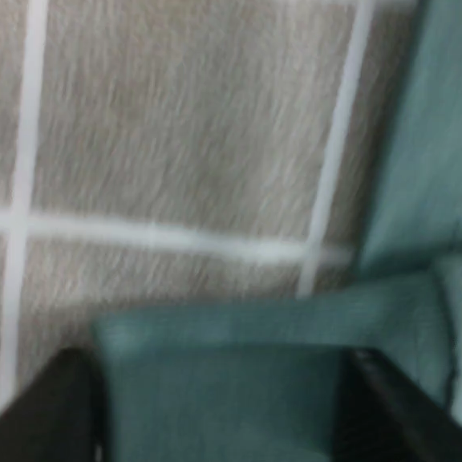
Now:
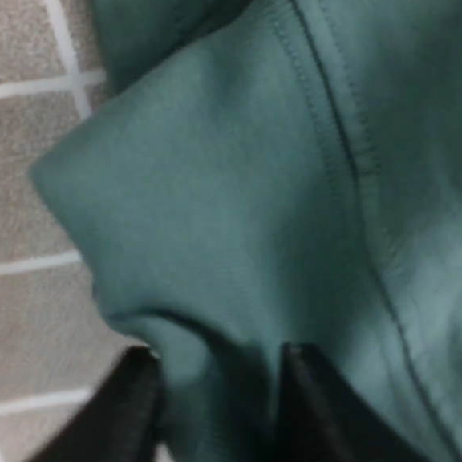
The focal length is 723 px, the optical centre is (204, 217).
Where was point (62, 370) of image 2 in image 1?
[171, 186]
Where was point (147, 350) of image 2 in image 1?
on the gripper
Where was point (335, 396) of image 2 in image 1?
on the gripper
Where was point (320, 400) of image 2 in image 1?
on the gripper
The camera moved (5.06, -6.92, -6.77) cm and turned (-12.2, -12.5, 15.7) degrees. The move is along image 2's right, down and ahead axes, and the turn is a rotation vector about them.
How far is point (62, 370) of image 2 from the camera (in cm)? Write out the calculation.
Match in image 1: (171, 186)
Lens distortion: small
Without the rotation = (171, 186) rotated by (12.2, 12.5, -15.7) degrees = (301, 16)
Disparity in y = 16 - 370 = -354 px
Pixels from centre = 16 - 217 = -201 px
Depth = (focal length * move down - pixels from centre * move ahead) / disparity = (723 * (-6.92) - (-201) * (-6.77)) / (-354) = (-5003.16 - 1360.77) / (-354) = -6363.93 / (-354) = 18.0 cm
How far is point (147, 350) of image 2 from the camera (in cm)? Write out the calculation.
Match in image 1: it moves with the camera, so can't triangulate
Depth by eye ≈ 11.2 cm
